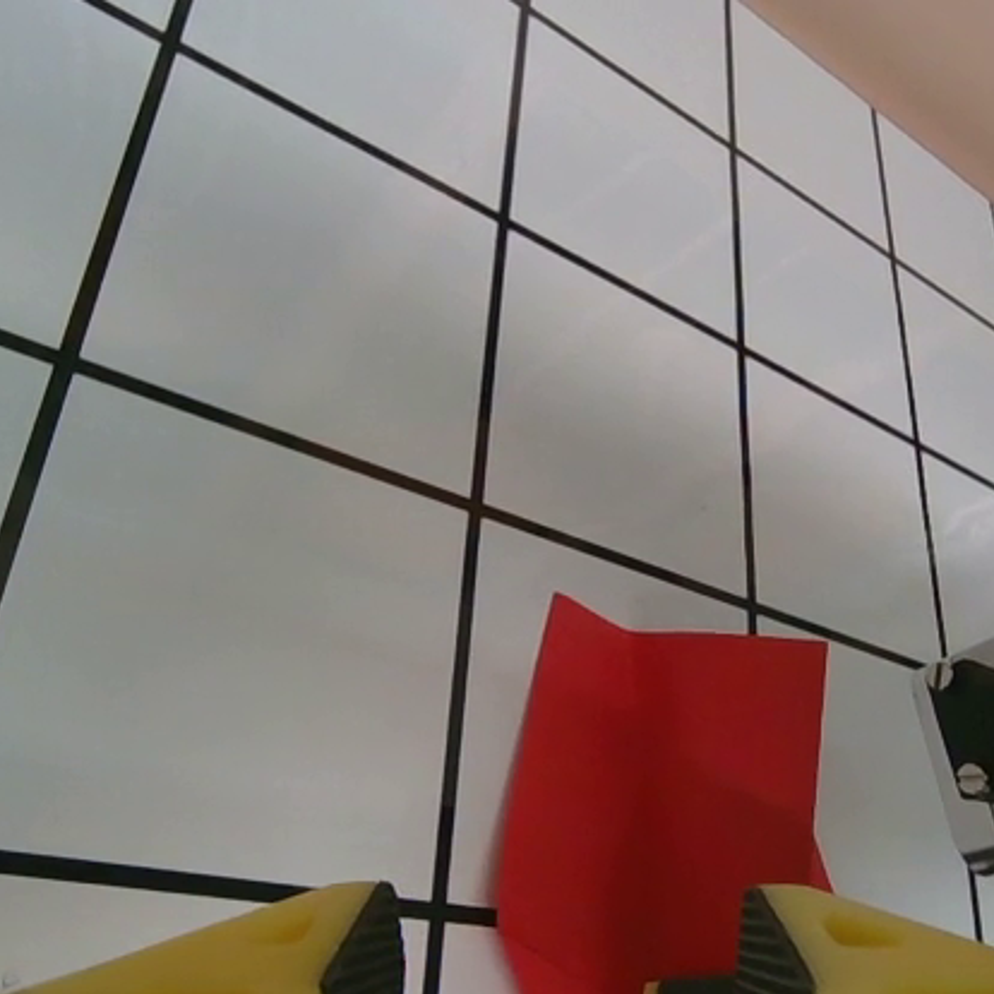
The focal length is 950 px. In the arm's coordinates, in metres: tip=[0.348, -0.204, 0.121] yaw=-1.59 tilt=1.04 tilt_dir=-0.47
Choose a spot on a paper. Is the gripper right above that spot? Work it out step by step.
Paper: at (659, 793)
Spot straight below the gripper: (211, 966)
Offset right in the picture: about 0.108 m
Offset up in the picture: about 0.046 m
Picture right, in the arm's axes = (cos(yaw), sin(yaw)) = (cos(-1.59), sin(-1.59)) = (-0.019, -1.000)
Picture up, in the arm's axes = (-sin(yaw), cos(yaw)) = (1.000, -0.019)
Move = offset right * picture right + offset up * picture up = 0.108 * (-0.019, -1.000) + 0.046 * (1.000, -0.019) = (0.044, -0.109) m
New position = tip + move = (0.348, -0.204) + (0.044, -0.109) = (0.392, -0.313) m
Length of the move = sqrt(0.044^2 + (-0.109)^2) = 0.118 m
Lined up (within 0.02 m)? 0.118 >= 0.02, so no
